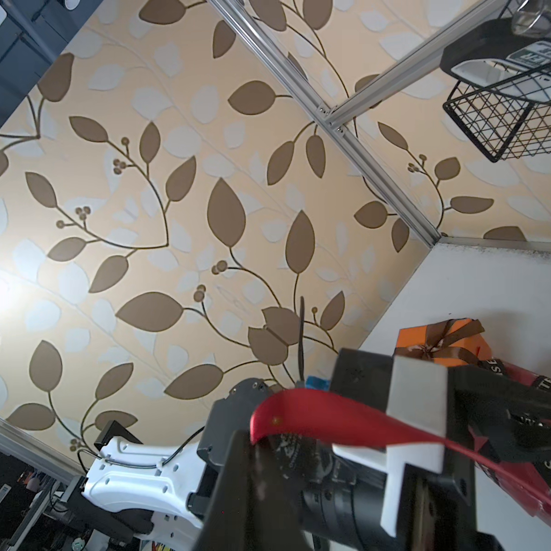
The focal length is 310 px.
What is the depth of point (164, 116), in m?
0.73
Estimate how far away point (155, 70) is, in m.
0.71
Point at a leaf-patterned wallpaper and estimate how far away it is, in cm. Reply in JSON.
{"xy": [99, 283], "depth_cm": 76.2}
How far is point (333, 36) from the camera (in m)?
0.59
